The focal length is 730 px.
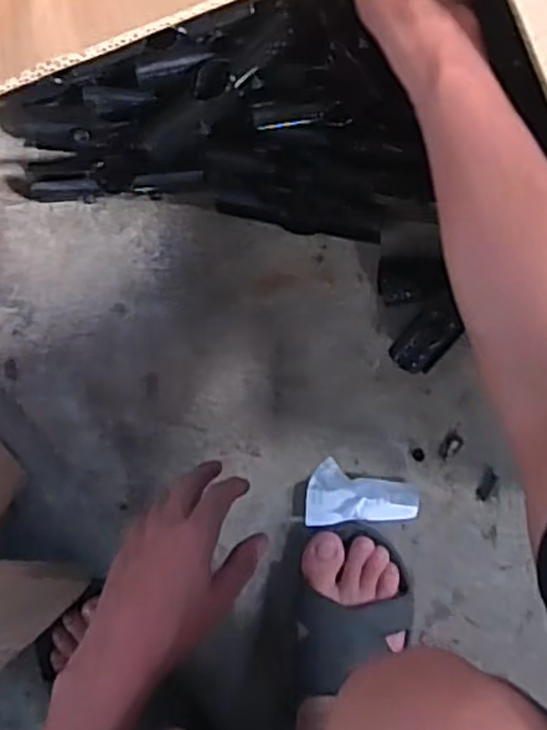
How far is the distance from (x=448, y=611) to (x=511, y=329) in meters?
0.370

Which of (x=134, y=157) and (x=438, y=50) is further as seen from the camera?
(x=134, y=157)

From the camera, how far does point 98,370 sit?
61.5 centimetres

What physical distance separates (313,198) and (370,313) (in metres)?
0.108

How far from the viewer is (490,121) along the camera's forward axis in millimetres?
387

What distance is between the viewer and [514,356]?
368 millimetres

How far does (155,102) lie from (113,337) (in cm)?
19.1

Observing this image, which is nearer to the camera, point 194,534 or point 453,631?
point 194,534

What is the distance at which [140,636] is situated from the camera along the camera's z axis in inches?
17.07

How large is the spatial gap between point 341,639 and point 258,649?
7.8cm

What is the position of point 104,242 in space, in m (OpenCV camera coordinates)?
(-0.134, -0.098, 0.589)

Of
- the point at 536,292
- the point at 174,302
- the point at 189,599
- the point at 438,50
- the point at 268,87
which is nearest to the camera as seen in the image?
the point at 536,292

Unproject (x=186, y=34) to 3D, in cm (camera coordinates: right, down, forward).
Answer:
(-6.0, -22.8, 49.8)

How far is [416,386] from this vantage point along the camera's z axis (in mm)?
604

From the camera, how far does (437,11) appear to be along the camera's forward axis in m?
0.413

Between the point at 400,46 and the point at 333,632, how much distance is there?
1.491 feet

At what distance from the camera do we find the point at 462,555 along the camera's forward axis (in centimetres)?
65.4

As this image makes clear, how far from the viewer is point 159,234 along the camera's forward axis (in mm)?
588

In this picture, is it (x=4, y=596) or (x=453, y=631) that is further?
(x=453, y=631)

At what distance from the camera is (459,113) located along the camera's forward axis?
0.393m

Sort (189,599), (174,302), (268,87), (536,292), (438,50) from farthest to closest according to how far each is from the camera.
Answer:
(174,302)
(268,87)
(189,599)
(438,50)
(536,292)

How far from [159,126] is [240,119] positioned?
62 mm

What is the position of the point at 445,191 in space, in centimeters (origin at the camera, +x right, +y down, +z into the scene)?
(9.9, -9.9, 40.9)
